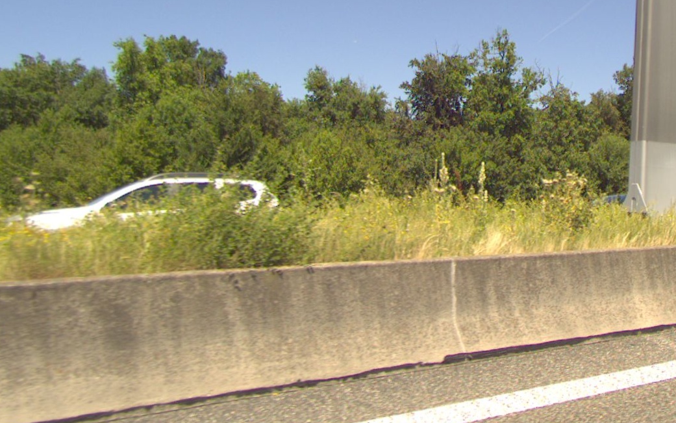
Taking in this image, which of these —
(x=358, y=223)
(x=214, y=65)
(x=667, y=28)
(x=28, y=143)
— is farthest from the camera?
(x=214, y=65)

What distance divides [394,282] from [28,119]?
65.5 meters

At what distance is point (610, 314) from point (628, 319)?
0.23 meters

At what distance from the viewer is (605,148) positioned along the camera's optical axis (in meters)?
51.9

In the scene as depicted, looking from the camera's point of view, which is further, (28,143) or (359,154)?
(28,143)

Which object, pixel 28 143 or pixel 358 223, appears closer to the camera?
pixel 358 223

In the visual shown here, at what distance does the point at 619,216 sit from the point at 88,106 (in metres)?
63.6

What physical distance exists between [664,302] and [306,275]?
3.79 metres

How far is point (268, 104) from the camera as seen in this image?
2359 inches

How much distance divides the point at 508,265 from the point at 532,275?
0.93 feet

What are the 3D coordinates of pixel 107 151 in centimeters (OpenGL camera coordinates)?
(-1540, 404, -4678)

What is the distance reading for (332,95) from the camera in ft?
190

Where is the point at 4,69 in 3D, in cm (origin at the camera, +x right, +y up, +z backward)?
(-3310, 1401, -7067)

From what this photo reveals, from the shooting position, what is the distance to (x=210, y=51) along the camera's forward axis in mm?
78183

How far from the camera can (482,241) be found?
5.97 metres

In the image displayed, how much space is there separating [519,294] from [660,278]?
1.84 m

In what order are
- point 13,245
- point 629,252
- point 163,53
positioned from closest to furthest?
point 13,245 → point 629,252 → point 163,53

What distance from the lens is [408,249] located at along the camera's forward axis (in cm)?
544

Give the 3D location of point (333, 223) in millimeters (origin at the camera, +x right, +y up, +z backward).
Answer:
(-21, -96, -5595)

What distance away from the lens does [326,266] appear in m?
4.87

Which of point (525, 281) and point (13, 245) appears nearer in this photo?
point (13, 245)

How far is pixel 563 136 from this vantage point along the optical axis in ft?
172

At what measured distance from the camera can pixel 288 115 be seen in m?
56.3
